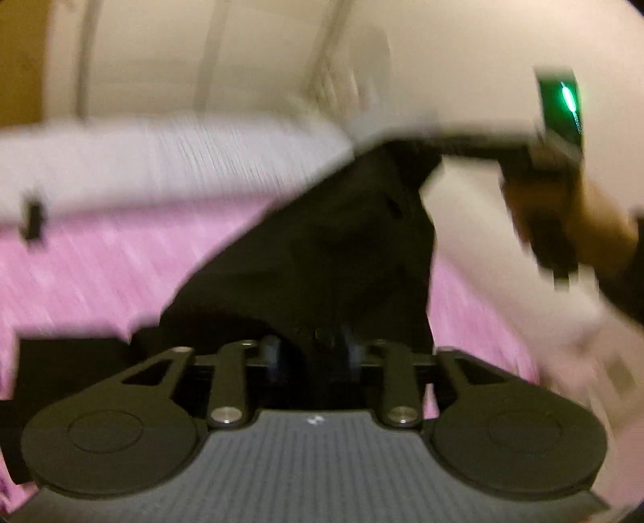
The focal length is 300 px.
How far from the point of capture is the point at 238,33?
163.8cm

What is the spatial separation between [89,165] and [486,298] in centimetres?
146.3

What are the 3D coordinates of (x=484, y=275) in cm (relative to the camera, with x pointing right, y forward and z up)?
(60.9, 98.1, -6.7)

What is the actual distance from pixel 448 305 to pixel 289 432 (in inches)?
38.70

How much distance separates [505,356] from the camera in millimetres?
791

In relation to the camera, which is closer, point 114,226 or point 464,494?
point 464,494

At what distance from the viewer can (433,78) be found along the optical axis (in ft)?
4.173

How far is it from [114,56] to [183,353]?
7.243ft

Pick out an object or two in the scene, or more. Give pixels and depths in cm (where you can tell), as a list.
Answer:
- pink bedspread (100, 274): 61.3 cm
- black garment (322, 241)

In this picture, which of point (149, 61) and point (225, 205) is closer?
point (225, 205)

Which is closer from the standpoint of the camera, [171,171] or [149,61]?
[171,171]

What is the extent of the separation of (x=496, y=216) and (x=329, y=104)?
1.449m

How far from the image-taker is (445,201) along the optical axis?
3.599 feet

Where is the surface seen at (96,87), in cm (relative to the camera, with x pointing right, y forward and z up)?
(-148.8, 134.6, 114.2)

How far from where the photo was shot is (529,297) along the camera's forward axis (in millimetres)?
821

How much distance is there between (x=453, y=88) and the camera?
46.52 inches

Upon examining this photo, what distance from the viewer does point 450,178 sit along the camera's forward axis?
111.6 cm

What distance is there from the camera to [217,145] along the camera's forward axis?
1.024 metres
